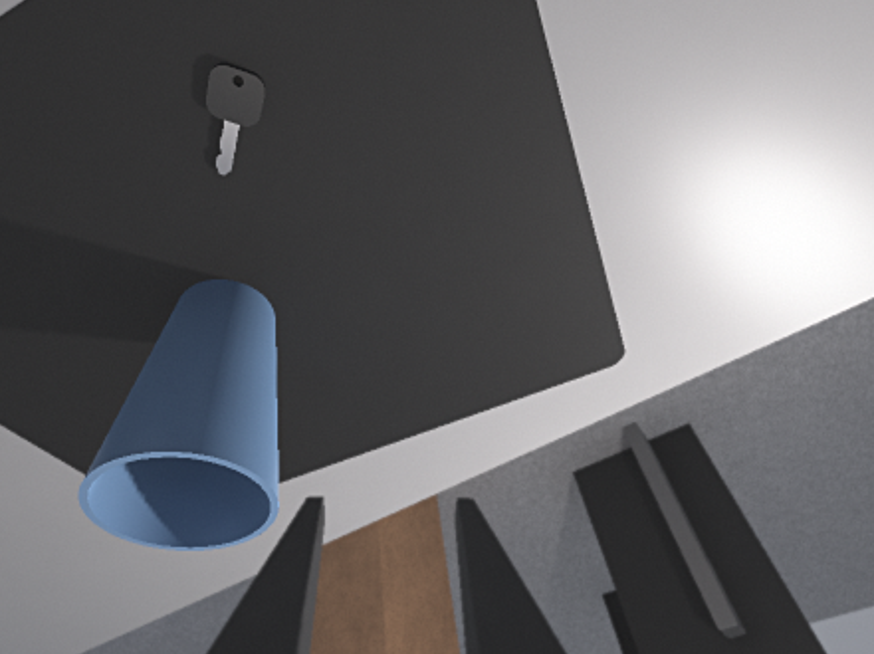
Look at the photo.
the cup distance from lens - 19.0 cm.
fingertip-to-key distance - 16.8 cm.
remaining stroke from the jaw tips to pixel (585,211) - 17.5 cm.
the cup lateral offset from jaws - 7.0 cm left.
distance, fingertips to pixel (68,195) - 20.6 cm.
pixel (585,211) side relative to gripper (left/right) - Right.
